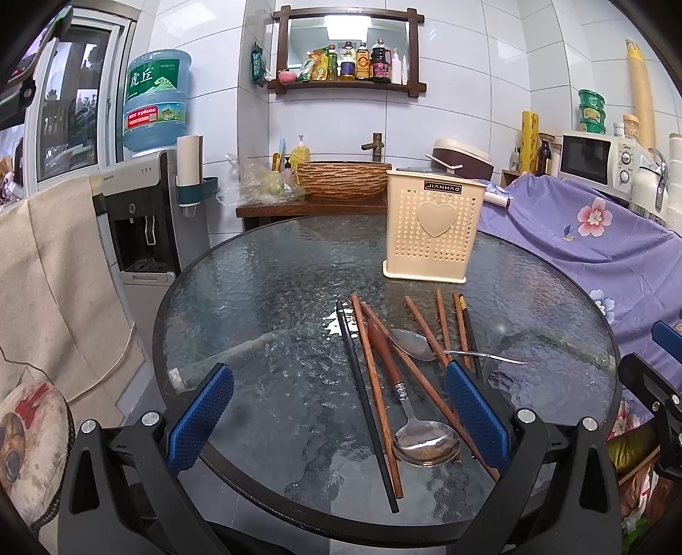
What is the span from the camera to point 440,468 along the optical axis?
14.1 centimetres

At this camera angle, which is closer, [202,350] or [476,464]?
[476,464]

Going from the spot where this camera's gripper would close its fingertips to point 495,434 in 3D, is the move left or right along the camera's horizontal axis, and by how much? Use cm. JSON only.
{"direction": "right", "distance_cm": 4.8}

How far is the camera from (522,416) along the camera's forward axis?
6.1 cm

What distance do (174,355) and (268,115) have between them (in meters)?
1.299

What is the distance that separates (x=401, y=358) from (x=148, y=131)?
978 millimetres

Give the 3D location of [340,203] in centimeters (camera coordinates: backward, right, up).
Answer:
(-89.7, -0.1, 29.5)

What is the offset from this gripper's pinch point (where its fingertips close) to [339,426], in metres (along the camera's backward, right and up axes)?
(-0.047, 0.000, -0.070)

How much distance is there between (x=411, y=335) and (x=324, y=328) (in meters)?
0.095

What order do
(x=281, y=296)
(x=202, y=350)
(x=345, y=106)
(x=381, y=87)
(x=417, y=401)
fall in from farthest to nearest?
(x=345, y=106) → (x=381, y=87) → (x=281, y=296) → (x=202, y=350) → (x=417, y=401)

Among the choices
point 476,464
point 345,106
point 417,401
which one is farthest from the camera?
point 345,106

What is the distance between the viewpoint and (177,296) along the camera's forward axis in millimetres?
334

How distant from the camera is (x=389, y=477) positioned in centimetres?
13.6

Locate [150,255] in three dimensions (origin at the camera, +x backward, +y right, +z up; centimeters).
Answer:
(-76.7, -69.5, 11.7)

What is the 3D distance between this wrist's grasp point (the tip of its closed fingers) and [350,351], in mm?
122

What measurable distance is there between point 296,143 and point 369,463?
4.428ft

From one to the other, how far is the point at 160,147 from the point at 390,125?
104.1 centimetres

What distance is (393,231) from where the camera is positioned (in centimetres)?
35.7

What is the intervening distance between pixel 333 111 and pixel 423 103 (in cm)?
46.1

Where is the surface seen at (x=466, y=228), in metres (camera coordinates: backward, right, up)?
(-0.336, 0.180, 0.083)

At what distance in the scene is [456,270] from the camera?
1.219 ft

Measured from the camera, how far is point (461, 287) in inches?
14.56

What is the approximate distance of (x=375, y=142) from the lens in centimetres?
108.3

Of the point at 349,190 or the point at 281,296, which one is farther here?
the point at 349,190

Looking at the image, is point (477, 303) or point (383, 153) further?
point (383, 153)

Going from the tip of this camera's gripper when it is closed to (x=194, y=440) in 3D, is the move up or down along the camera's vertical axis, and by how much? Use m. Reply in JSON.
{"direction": "down", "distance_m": 0.018}

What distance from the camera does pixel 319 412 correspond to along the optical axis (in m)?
0.189
